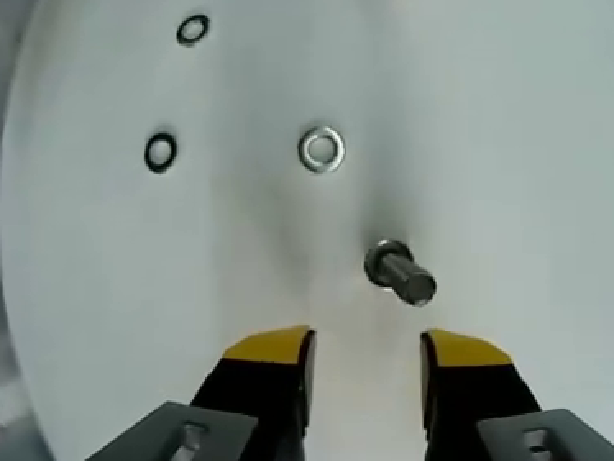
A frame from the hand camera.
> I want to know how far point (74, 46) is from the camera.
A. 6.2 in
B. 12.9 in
A
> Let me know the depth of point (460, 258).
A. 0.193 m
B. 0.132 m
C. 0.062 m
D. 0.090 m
B
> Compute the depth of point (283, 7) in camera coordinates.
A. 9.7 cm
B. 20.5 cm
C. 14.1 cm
C
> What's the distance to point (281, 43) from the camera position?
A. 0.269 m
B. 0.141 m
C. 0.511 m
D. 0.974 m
B
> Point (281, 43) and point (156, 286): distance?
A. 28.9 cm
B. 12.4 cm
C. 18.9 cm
B
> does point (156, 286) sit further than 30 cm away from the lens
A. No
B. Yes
A
